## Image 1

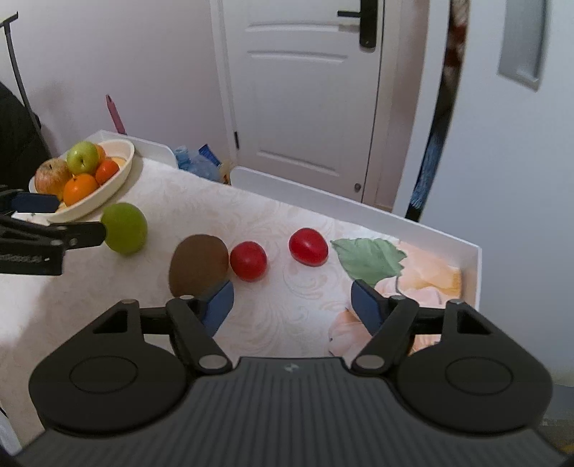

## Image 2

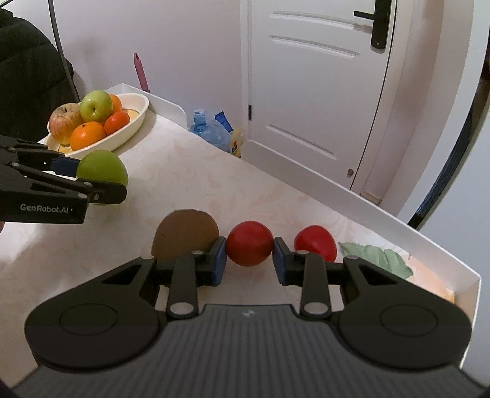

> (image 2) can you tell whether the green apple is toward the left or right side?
Left.
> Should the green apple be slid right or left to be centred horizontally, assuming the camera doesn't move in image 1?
Right.
